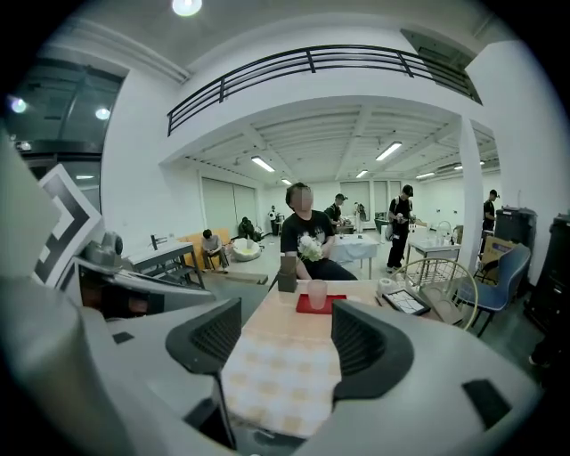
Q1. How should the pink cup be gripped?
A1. Gently, around its sides, keeping it upright.

Q2. What's the distance from my viewpoint to the cup at (317, 293)?
A2. 0.45 m

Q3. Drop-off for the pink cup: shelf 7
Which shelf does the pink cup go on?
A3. The pink cup goes on shelf 7.

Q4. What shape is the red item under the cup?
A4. It is a flat rectangle.

Q5. Estimate the camera's range to the tray at (305, 308).
A5. 0.47 m

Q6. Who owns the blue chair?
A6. Can't tell from the photo.

Q7. Need depth of the point at (199, 201) from the camera.
A7. 3.06 m

